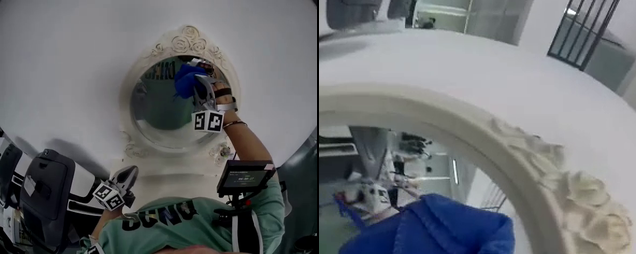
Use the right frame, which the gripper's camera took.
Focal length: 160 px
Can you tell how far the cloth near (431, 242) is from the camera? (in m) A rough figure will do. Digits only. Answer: 0.09
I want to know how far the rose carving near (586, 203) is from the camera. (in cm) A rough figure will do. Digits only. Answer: 13
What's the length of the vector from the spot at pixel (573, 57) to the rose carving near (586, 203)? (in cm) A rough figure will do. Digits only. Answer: 321
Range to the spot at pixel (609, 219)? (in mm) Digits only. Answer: 107
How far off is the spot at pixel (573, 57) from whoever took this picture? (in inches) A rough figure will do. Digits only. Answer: 104
